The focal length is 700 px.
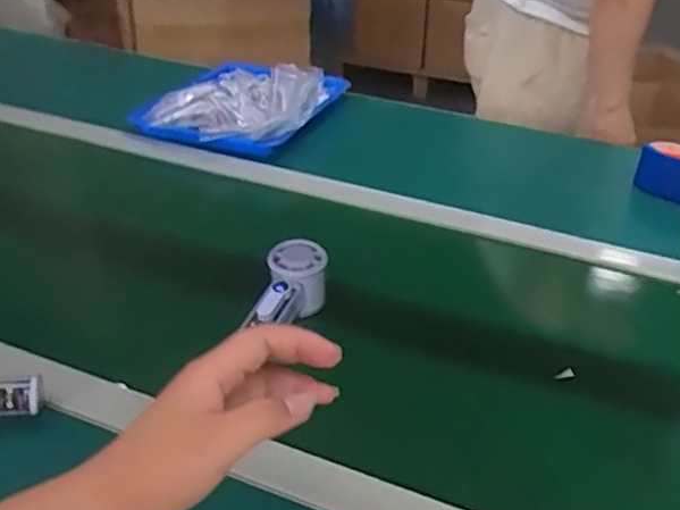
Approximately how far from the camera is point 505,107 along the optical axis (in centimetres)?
137.1

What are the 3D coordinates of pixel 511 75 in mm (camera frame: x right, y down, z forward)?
(333, -348, 1332)

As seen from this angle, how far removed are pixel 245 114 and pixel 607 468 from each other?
74.3 cm

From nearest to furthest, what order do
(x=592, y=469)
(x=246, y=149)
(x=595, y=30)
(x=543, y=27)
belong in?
(x=592, y=469), (x=246, y=149), (x=595, y=30), (x=543, y=27)

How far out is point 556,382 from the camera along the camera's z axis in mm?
627

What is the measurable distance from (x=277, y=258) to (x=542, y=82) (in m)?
0.87

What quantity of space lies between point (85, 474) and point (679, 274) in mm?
665

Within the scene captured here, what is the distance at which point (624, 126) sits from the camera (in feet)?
4.26

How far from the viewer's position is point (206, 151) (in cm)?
102.6

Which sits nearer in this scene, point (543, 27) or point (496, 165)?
point (496, 165)

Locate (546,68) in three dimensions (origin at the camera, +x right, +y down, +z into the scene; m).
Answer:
(0.401, -0.361, 1.325)

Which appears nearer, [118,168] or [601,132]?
[118,168]

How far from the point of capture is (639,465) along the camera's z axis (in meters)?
0.67

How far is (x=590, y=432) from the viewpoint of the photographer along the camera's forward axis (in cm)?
64.6

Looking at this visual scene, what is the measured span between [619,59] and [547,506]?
0.84 metres

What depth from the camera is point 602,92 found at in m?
1.24

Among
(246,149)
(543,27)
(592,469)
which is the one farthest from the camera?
(543,27)

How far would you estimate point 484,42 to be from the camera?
1.34m

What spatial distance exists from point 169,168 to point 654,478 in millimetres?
775

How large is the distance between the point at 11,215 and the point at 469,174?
66.6 centimetres

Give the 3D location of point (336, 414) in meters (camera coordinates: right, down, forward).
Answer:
(-0.002, 0.138, 0.603)

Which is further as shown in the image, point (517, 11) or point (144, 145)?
point (517, 11)

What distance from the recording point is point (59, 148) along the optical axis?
113.9cm
